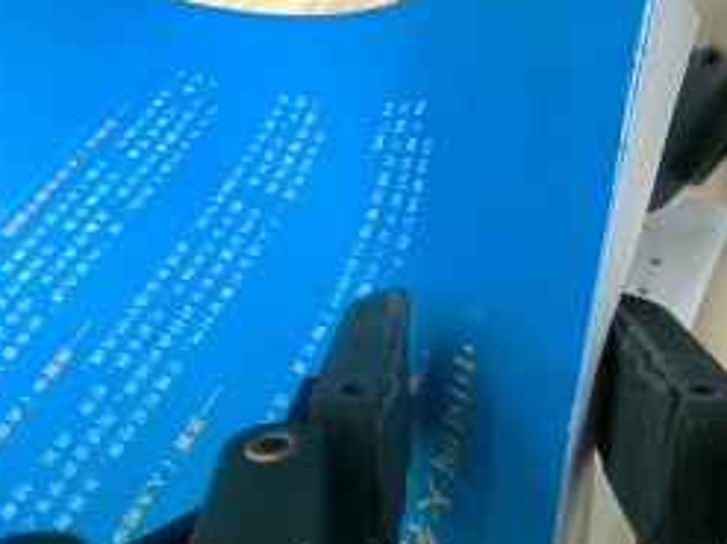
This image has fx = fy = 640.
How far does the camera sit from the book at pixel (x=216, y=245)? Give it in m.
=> About 0.149 m
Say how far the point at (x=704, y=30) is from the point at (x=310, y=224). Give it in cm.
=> About 15.1 cm
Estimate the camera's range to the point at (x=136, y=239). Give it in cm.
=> About 15.6 cm
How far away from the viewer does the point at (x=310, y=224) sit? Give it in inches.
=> About 5.2 in
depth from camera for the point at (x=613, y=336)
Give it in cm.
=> About 8.3 cm
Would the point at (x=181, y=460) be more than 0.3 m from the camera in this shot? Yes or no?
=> No
